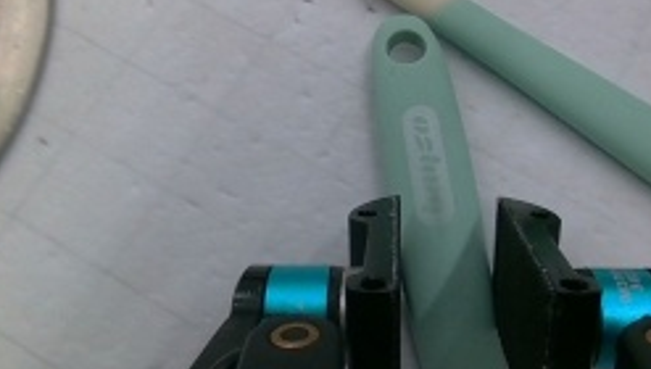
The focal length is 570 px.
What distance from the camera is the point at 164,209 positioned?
0.119 meters

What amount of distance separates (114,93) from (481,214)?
8.1 centimetres

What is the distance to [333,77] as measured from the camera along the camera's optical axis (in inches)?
4.90

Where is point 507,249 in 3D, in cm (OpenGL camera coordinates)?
(2.8, -1.0, -8.4)

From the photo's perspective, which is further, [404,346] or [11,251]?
[11,251]

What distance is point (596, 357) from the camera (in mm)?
67

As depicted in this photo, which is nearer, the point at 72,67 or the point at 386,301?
the point at 386,301

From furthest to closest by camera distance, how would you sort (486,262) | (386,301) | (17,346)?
1. (17,346)
2. (486,262)
3. (386,301)

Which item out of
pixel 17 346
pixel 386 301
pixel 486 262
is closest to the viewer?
pixel 386 301

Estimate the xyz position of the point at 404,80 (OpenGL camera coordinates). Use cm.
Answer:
(1.7, 2.1, -11.8)

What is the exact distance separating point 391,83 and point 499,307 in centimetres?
5.3

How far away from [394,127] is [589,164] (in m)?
0.041

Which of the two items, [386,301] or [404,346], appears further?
[404,346]

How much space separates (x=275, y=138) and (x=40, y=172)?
0.157 ft

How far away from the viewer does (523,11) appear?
0.412ft

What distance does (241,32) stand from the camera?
13.0 cm

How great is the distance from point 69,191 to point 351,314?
0.077 metres

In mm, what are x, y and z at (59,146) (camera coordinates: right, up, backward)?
(-54, 8, -125)

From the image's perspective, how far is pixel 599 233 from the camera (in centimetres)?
10.9

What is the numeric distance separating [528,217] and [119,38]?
0.096m

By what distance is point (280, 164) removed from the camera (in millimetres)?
119

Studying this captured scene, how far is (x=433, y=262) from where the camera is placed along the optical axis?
93 millimetres

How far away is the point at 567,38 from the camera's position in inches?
4.83
